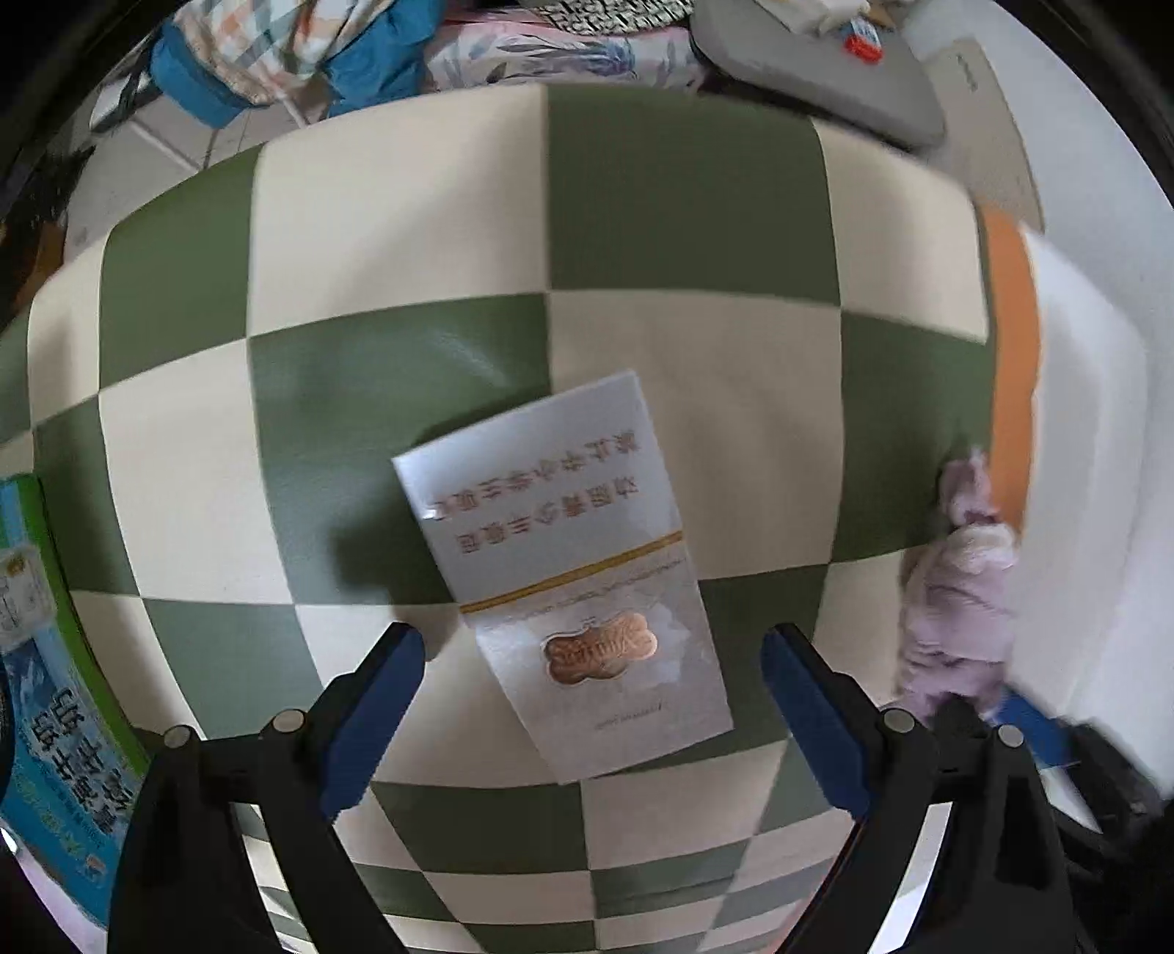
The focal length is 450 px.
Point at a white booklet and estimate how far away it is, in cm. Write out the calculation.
Location: (544, 508)
Opposite edges: (469, 623), (686, 548)
Apparent span = √((686 - 469)² + (623 - 548)²) = 230 px
Actual span ≈ 5.7 cm
Depth = focal length · actual span / apparent span = 450 · 5.7 / 230 = 11.2 cm
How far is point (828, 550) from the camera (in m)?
0.116
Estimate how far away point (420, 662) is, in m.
0.105
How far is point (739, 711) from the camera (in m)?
0.128
